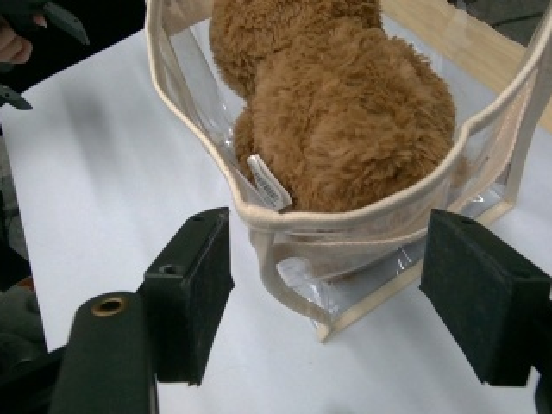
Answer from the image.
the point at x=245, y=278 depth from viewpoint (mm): 339
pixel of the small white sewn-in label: x=268, y=183
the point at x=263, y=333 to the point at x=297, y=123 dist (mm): 185
